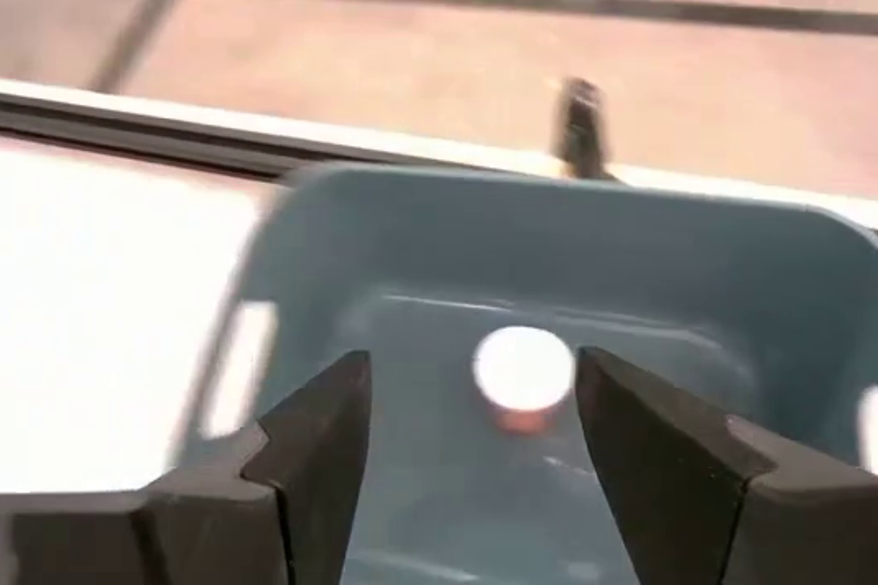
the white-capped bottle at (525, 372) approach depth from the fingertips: 5.1 centimeters
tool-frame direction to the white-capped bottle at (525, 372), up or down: down
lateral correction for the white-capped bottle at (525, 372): right
